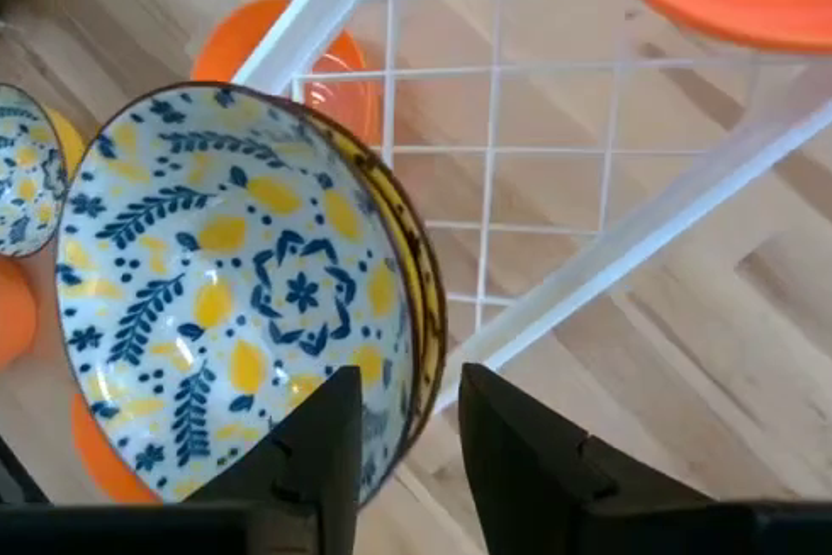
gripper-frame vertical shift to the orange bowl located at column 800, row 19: up: 0.07 meters
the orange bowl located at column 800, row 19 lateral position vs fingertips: right: 0.08 meters
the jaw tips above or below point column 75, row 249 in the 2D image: below
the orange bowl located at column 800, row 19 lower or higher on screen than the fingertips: higher
